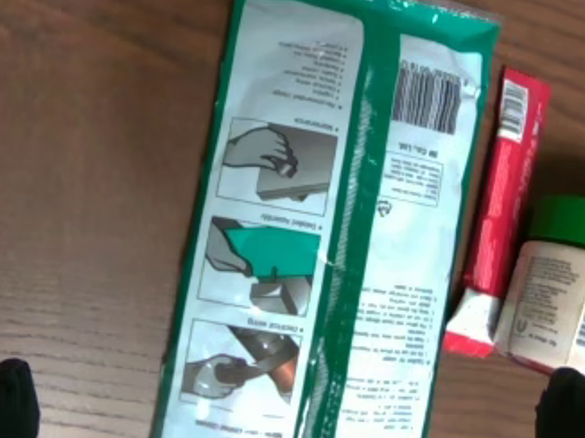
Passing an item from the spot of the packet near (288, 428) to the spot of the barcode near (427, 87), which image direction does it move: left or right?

right

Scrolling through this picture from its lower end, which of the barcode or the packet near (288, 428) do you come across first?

the packet

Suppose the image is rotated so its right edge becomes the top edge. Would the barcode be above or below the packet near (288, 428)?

above

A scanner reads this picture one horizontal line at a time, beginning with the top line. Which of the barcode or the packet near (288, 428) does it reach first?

the barcode

